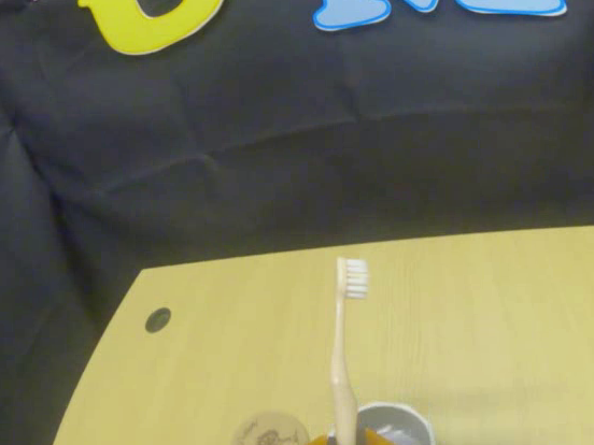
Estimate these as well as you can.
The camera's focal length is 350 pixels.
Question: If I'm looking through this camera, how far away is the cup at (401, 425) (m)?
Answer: Roughly 0.216 m.

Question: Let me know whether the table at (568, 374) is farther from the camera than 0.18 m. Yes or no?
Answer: Yes.

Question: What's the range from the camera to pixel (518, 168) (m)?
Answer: Roughly 0.482 m.

